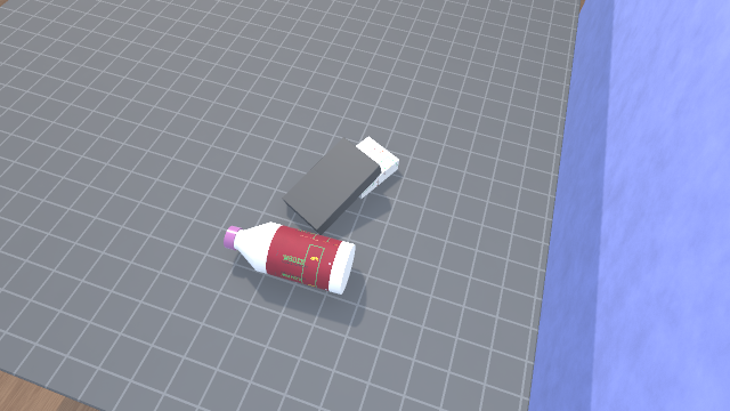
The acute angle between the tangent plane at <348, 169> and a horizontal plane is 16 degrees.
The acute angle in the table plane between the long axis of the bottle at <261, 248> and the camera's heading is 77 degrees.
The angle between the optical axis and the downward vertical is 34 degrees.
